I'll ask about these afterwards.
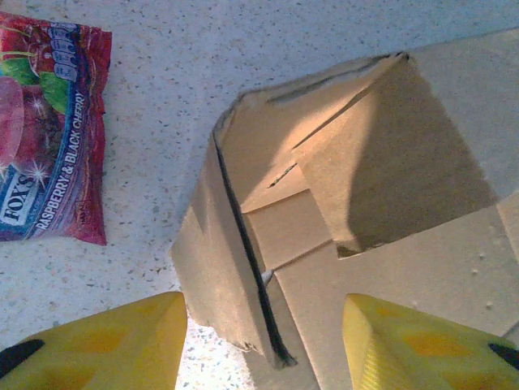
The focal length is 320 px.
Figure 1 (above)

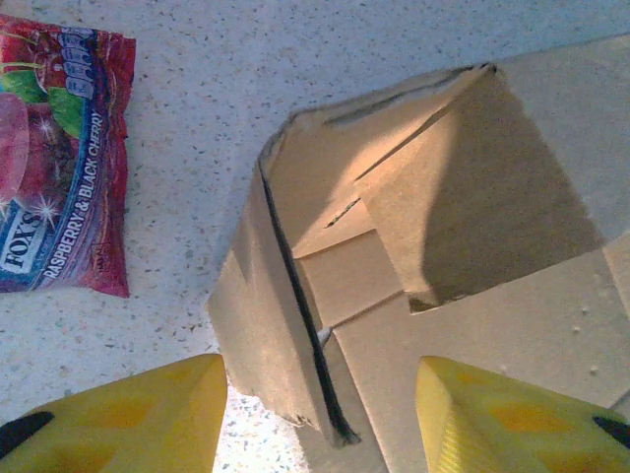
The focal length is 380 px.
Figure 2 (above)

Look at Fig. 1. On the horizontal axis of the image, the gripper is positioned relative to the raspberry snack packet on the right.
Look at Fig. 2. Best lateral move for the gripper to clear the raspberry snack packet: right.
